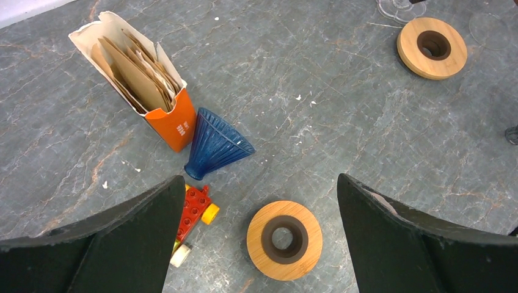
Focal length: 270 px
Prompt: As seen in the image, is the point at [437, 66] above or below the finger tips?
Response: Above

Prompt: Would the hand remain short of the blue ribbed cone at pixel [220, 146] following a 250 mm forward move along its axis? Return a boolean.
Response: False

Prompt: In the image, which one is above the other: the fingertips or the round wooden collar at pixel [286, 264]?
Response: The fingertips

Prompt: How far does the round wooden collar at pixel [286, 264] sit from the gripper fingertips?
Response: 22.9 cm

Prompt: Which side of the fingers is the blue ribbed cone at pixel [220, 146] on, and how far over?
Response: Left: 5.1 cm

